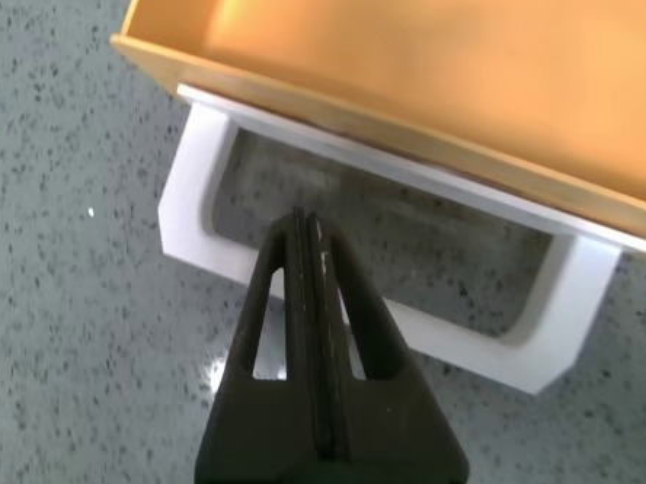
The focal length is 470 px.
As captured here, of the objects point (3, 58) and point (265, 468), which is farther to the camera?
point (3, 58)

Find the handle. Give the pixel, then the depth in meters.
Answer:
(460, 346), 0.159 meters

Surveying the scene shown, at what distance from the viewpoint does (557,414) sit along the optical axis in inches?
7.62

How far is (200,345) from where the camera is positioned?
195 mm

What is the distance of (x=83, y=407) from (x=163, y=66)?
0.15 m

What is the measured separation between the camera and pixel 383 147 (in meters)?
0.15

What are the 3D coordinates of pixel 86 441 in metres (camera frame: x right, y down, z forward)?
(-0.104, 0.088, 0.195)

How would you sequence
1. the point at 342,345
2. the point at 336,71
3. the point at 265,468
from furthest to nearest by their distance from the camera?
1. the point at 336,71
2. the point at 342,345
3. the point at 265,468

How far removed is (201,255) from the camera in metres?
0.16

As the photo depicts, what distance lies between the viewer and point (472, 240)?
0.641 ft

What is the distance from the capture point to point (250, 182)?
0.20m

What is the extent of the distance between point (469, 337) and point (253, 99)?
0.10 meters

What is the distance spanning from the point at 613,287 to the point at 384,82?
119 millimetres

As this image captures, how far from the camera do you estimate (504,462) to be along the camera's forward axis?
193 mm

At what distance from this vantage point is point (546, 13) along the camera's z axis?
190 mm

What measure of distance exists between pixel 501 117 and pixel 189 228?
0.12 meters

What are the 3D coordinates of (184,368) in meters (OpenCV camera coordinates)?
(-0.059, 0.054, 0.195)

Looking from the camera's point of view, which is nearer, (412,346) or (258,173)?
(412,346)
